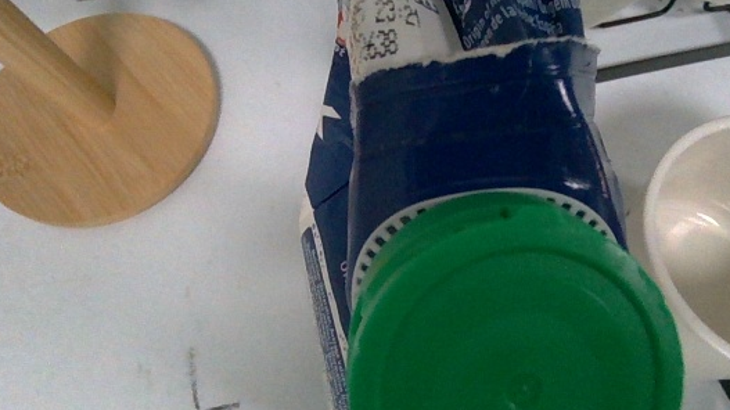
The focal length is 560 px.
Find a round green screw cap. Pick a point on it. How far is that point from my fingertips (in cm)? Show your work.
Where the fingertips would meet: pixel (460, 296), depth ≈ 10.2 cm
Round green screw cap: pixel (514, 369), depth ≈ 5.8 cm
Ahead = object depth - fingertip depth = 5.8 - 10.2 = -4.4 cm
Right of the fingertips ≈ 0.2 cm
Down from the fingertips ≈ -0.2 cm
Distance = sqrt(ahead^2 + right^2 + down^2) = sqrt((-4.4)^2 + 0.2^2 + (-0.2)^2) = 4.4 cm
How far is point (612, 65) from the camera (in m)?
0.307
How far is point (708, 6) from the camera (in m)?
0.312
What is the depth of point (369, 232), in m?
0.070
